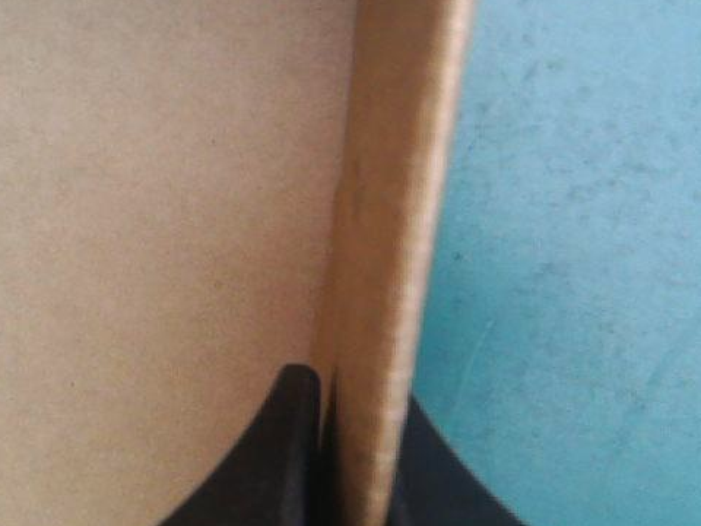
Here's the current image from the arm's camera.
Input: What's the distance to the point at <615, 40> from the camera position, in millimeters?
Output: 171 millimeters
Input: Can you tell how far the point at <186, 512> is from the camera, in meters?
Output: 0.077 meters
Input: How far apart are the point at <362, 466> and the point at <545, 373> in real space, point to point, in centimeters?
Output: 10.5 centimeters
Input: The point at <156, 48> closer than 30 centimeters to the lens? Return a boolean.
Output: true
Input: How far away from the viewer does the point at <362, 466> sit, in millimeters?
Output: 89 millimeters
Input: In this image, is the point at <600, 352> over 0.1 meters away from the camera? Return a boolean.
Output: true
